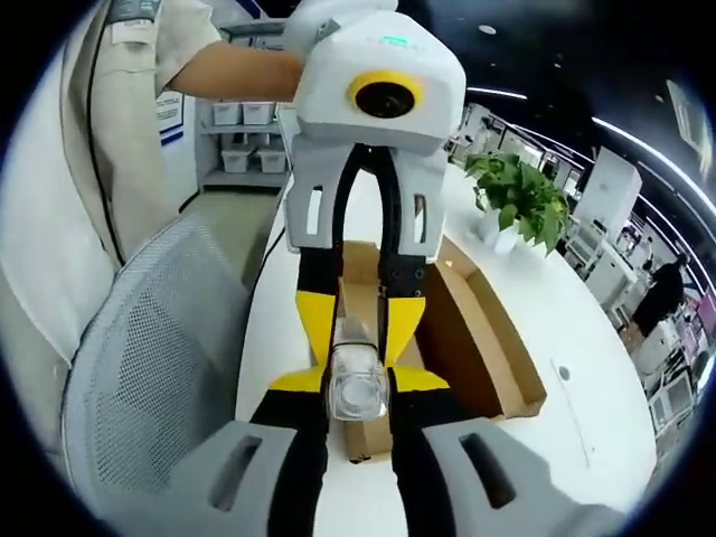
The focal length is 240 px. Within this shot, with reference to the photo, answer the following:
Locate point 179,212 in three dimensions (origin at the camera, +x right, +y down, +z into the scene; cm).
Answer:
(-170.6, -50.2, 173.2)

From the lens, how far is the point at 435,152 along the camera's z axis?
116mm

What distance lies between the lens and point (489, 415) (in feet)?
0.62

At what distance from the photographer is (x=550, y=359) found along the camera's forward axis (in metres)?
0.34

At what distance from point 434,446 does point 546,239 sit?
0.69 meters

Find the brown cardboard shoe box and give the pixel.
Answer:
(491,348)

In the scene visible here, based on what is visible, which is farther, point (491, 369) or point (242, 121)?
point (242, 121)

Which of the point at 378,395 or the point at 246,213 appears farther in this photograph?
the point at 246,213

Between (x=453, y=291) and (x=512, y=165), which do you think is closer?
(x=453, y=291)

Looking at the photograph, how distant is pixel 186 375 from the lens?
19.5 cm

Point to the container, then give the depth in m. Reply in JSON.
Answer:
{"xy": [358, 387], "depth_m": 0.099}

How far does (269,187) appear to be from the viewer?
2.42 meters

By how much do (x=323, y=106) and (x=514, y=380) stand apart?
1.403 ft

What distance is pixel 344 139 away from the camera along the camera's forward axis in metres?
0.11

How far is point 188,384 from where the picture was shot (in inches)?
7.59

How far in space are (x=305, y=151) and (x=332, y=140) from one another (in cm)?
1.5

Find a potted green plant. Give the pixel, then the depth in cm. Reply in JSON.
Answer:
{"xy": [520, 197], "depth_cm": 50.1}

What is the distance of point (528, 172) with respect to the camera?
44.7 centimetres

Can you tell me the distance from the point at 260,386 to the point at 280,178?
7.877ft

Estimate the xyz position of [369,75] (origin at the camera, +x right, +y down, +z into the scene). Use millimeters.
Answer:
(4, -66, 62)
